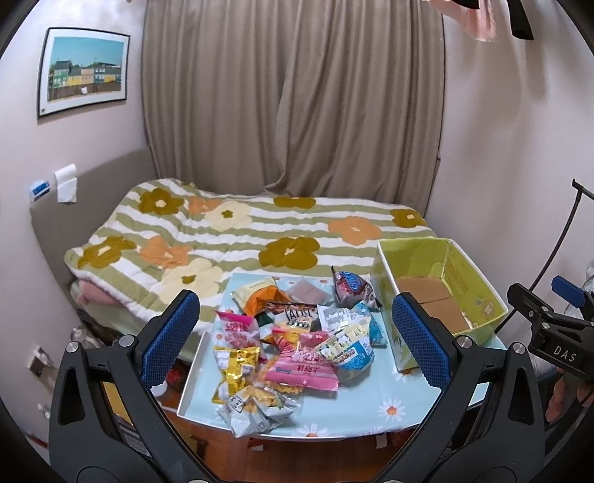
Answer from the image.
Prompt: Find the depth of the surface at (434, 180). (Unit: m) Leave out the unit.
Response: 1.37

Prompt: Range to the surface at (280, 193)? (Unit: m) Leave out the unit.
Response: 1.63

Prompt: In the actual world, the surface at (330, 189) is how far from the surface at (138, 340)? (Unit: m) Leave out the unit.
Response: 1.58

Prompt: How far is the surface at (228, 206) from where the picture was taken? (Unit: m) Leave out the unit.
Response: 1.38

